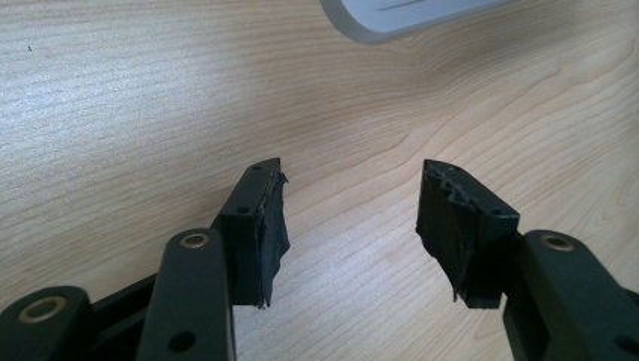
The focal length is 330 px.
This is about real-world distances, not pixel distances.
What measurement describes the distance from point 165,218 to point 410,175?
4.47 inches

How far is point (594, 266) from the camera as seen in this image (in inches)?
2.42

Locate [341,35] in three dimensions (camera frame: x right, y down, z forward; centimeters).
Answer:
(1.0, -6.4, 14.3)

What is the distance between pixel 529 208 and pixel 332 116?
0.528ft

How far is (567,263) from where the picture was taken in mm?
62

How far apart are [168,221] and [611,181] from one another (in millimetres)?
341

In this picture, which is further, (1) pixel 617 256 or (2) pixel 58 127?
(1) pixel 617 256

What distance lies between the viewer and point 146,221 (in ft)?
0.357

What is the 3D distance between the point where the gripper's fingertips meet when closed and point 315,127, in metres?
0.039

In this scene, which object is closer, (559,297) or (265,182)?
(559,297)

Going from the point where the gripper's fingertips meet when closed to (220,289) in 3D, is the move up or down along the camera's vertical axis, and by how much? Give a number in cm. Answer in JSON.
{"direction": "down", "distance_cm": 1.7}

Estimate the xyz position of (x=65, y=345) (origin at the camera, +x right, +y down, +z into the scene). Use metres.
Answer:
(-0.038, 0.025, 0.049)

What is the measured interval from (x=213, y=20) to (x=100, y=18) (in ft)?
0.115

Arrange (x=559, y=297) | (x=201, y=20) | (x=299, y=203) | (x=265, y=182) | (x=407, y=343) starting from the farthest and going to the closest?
(x=407, y=343)
(x=299, y=203)
(x=201, y=20)
(x=265, y=182)
(x=559, y=297)

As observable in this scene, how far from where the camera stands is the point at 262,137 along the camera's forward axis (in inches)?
5.03

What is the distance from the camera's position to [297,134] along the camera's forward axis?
0.442 feet

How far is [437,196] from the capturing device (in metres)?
0.091

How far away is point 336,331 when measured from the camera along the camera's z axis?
0.146 m

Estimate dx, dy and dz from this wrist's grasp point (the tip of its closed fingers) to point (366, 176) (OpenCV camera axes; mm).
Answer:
(12, -4, 41)

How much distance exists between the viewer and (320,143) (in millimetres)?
140

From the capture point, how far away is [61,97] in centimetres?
9.7

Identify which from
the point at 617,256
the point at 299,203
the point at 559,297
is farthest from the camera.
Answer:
the point at 617,256

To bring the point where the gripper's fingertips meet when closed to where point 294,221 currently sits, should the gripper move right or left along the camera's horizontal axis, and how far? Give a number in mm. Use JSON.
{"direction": "left", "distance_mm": 20}

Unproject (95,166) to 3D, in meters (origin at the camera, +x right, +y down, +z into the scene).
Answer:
(-0.070, -0.005, 0.102)

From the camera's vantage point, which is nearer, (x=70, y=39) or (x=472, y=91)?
(x=70, y=39)

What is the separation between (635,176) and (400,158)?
0.937 ft

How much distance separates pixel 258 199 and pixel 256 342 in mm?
77
